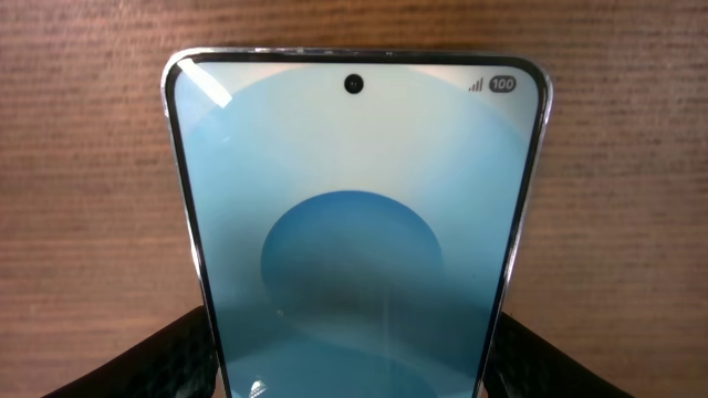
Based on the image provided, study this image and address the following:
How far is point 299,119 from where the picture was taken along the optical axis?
66 millimetres

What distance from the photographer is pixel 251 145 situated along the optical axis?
0.068 metres

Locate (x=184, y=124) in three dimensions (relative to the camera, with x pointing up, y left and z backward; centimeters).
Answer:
(1.4, 3.2, -6.7)

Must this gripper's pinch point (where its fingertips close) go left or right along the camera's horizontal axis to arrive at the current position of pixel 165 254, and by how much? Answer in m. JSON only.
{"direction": "left", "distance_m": 0.047}

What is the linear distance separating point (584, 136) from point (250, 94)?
0.071 meters

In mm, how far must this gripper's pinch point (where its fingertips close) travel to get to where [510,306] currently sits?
44

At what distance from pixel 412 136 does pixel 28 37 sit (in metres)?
0.078

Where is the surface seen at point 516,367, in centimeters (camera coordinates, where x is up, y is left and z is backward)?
(-3.7, -3.6, -7.9)

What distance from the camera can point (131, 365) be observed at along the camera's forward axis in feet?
0.204

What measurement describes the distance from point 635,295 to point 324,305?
8.5 centimetres

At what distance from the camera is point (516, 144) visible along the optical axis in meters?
0.068

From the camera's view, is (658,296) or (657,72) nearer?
(657,72)

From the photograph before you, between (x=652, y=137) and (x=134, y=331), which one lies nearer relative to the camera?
(x=652, y=137)

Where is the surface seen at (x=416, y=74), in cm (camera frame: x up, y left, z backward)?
(2.2, -1.1, -6.3)

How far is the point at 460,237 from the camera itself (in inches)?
2.97

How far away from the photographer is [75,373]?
0.354ft

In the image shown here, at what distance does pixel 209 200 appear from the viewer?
73mm

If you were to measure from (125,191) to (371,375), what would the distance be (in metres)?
0.075

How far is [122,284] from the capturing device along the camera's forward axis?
0.095 metres

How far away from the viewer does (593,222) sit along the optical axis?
88 millimetres

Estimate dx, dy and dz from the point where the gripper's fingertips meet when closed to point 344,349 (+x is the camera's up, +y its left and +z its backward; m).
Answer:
(-0.003, 0.001, 0.008)

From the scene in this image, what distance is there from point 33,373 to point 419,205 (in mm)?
127

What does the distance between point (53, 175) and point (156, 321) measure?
0.150ft

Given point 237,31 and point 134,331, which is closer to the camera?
point 237,31
